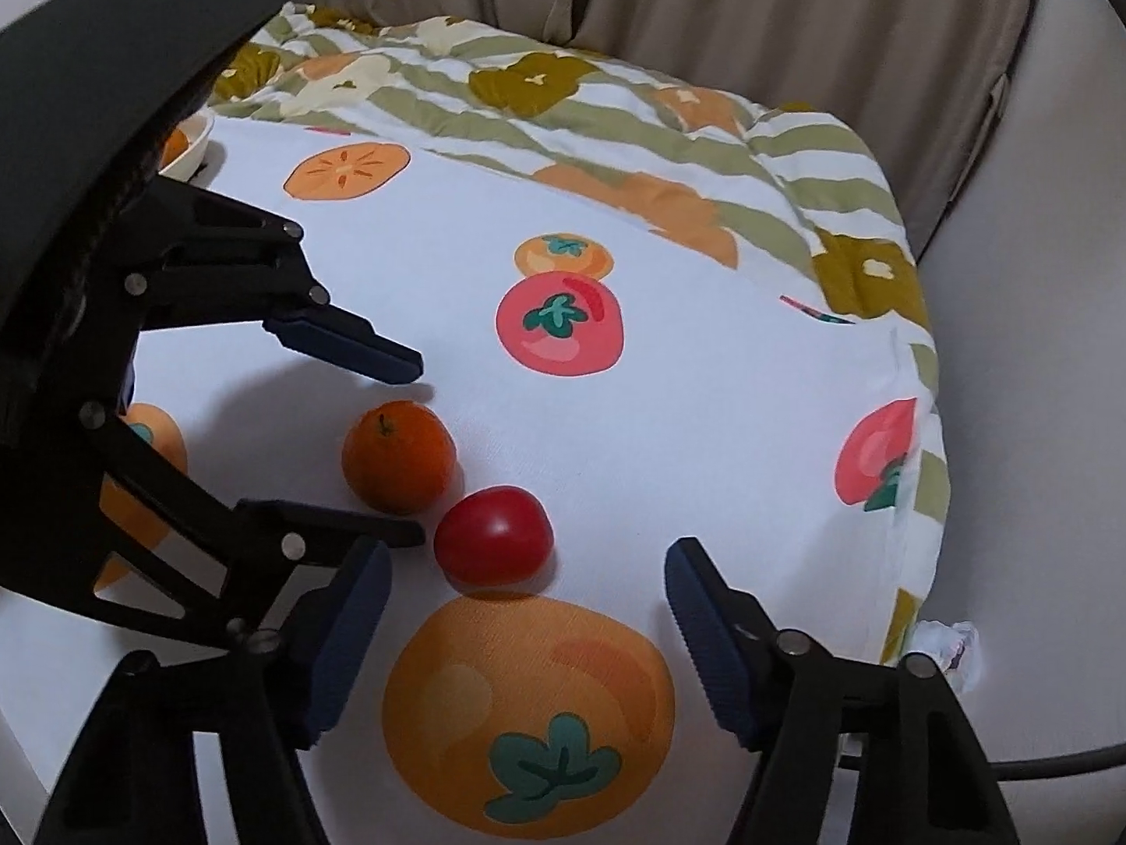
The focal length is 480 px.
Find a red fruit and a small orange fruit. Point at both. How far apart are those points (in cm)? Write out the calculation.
Red fruit: pixel (493, 538), depth ≈ 13.2 cm
Small orange fruit: pixel (398, 457), depth ≈ 13.8 cm
Difference in the image plane ≈ 3.6 cm
Depth difference = 13.8 - 13.2 = 0.6 cm
Straight-line distance = sqrt(difference in the image plane^2 + depth difference^2) = sqrt(3.6^2 + 0.6^2) = 3.6 cm
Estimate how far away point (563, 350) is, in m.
0.199
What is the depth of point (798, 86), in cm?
78.7
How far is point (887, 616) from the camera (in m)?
0.096
